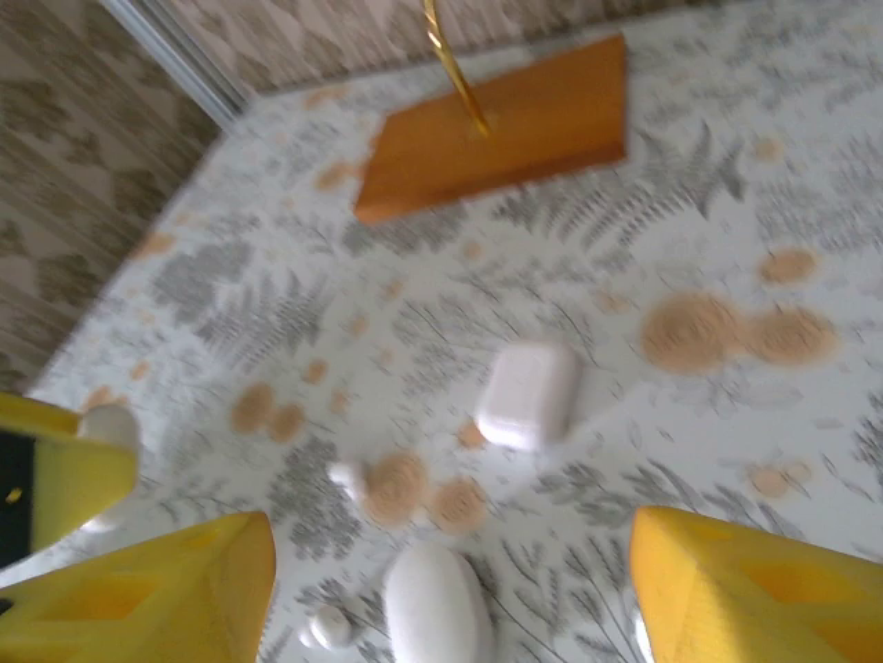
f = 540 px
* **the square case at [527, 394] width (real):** 5 centimetres.
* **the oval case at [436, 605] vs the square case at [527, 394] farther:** The square case.
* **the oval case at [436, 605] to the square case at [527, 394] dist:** 10 centimetres.
